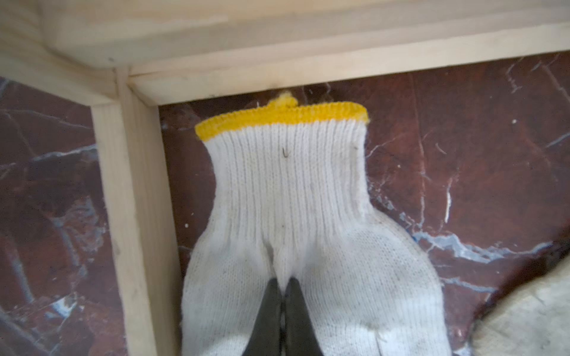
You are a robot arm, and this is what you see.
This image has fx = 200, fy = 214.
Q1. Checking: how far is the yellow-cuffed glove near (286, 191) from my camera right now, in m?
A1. 0.090m or so.

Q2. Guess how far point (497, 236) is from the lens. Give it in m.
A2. Around 0.097m.

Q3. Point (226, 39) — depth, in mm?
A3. I'd estimate 61mm.

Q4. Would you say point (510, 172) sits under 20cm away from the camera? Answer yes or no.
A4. yes

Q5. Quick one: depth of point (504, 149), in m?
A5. Its depth is about 0.095m.

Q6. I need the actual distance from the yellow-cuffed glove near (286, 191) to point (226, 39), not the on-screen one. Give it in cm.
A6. I get 5.7cm.

